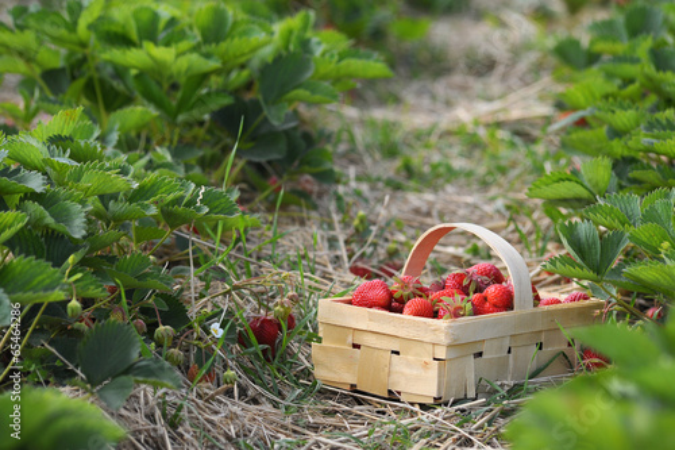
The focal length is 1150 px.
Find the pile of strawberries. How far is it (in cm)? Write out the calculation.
Position in the image: (448, 295)
Endpoints: (351, 300), (583, 292)
Apparent span = √((583 − 351)² + (300 − 292)²) = 232 px
Physical span ≈ 19.4 cm
Depth = focal length × physical span / apparent span = 1150 × 19.4 / 232 = 96.2 cm
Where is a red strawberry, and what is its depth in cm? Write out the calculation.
Position in the image: (263, 334)
Endpoints: (253, 318), (274, 353)
Apparent span = √((274 − 253)² + (353 − 318)²) = 41 px
Physical span ≈ 3.5 cm
Depth = focal length × physical span / apparent span = 1150 × 3.5 / 41 = 98.2 cm
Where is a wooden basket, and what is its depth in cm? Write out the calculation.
Position in the image: (444, 342)
Endpoints: (312, 356), (596, 315)
Apparent span = √((596 − 312)² + (356 − 315)²) = 287 px
Physical span ≈ 23.4 cm
Depth = focal length × physical span / apparent span = 1150 × 23.4 / 287 = 93.8 cm
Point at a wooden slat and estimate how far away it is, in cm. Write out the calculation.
Position in the image: (416, 376)
Endpoints: (389, 370), (442, 380)
Apparent span = √((442 − 389)² + (380 − 370)²) = 54 px
Physical span ≈ 4.3 cm
Depth = focal length × physical span / apparent span = 1150 × 4.3 / 54 = 91.6 cm
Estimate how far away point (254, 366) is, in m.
0.980
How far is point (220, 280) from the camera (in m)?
1.078
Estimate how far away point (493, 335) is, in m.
0.927
